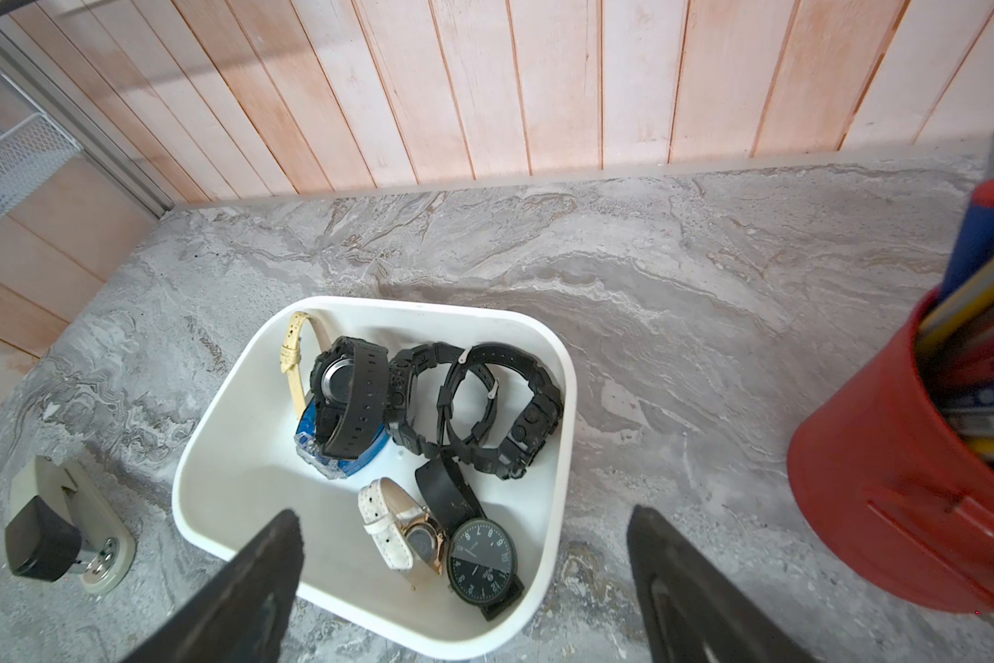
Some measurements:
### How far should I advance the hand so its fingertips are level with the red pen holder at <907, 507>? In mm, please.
The remaining forward travel before the fingers are even with the red pen holder at <907, 507> is 36 mm.

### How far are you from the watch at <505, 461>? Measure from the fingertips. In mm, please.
From the fingertips, the distance to the watch at <505, 461> comes to 128 mm.

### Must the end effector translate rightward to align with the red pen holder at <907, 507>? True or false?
true

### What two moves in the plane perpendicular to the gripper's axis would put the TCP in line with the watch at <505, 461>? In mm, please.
Aligning the claw with the watch at <505, 461> in the gripper's frame takes 19 mm to the right and 80 mm down.

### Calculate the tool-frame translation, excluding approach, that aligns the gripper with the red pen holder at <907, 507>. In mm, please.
To center the red pen holder at <907, 507> on the tool axis, the gripper moves 159 mm to the right and 35 mm down.

